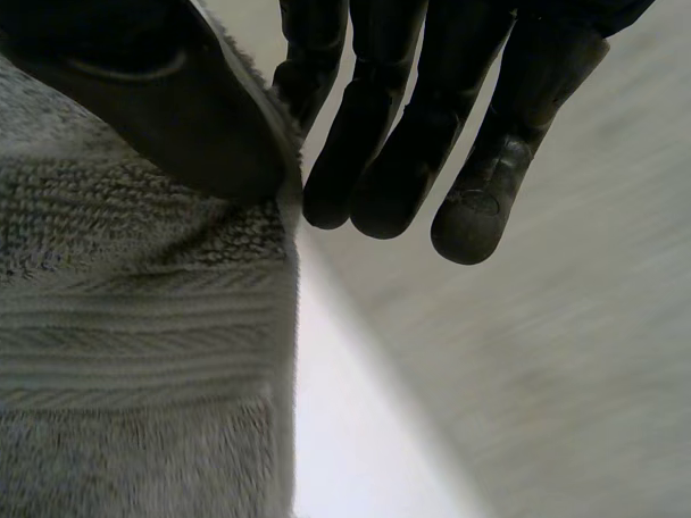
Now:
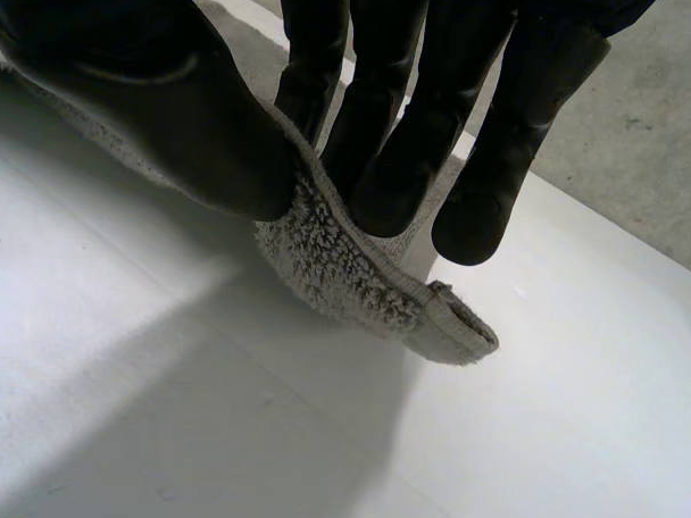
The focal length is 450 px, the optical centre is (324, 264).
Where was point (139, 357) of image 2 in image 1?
out of view
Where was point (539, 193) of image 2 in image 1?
[407, 447]
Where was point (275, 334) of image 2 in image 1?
out of view
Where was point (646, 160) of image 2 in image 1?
[512, 447]
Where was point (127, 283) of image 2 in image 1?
out of view
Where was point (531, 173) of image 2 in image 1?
[415, 410]
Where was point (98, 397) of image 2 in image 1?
out of view
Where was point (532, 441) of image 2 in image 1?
out of view
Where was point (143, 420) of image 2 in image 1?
out of view
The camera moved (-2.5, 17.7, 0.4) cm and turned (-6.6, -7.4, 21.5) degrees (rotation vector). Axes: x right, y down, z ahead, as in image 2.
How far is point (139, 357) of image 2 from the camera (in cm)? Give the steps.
Match in image 1: out of view, so can't triangulate
Depth by eye ≈ 14.5 cm
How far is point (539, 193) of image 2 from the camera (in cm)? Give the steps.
Match in image 1: (407, 447)
Lens distortion: small
Without the rotation = (407, 447) rotated by (6.6, 7.4, -21.5) degrees = (517, 343)
Disparity in y = 343 - 193 = 150 px
Pixels from centre = 343 - 264 = 79 px
Depth = (focal length × move down - pixels from centre × move ahead) / disparity = (450 × 17.7 - 79 × 0.4) / 150 = (7965 - 31.6) / 150 = 7933.4 / 150 = 52.9 cm
